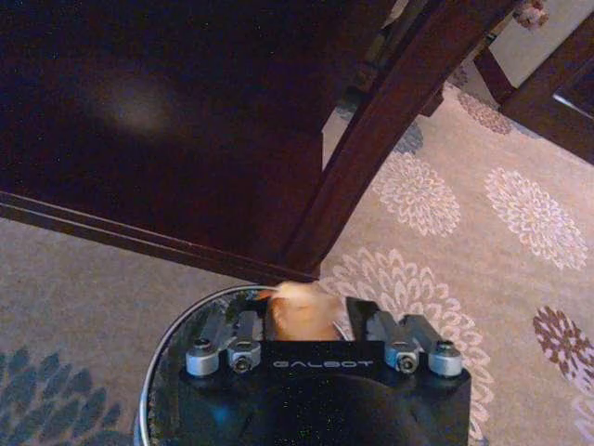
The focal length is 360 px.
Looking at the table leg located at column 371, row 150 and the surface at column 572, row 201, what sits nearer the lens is the table leg located at column 371, row 150.
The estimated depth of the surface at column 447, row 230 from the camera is 102.7 centimetres.
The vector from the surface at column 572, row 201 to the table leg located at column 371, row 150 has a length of 139.8 centimetres.
